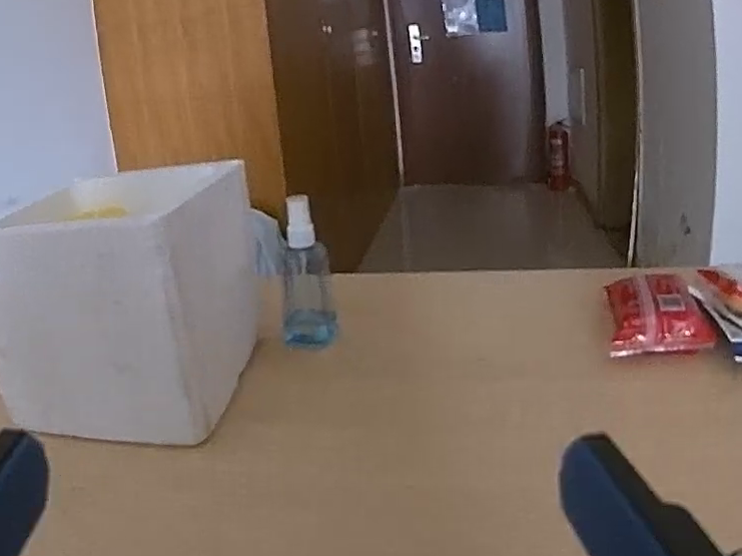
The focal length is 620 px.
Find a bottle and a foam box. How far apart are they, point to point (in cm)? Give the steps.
Bottle: at (309, 307), depth ≈ 51.2 cm
Foam box: at (120, 330), depth ≈ 36.9 cm
Gap in the image plane ≈ 11.9 cm
Depth gap = 51.2 - 36.9 = 14.3 cm
Straight-line distance = √(gap in the image plane² + depth gap²) = √(11.9² + 14.3²) = 18.6 cm
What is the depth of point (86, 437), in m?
0.410
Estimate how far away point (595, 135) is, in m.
2.909
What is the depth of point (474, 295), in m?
0.578
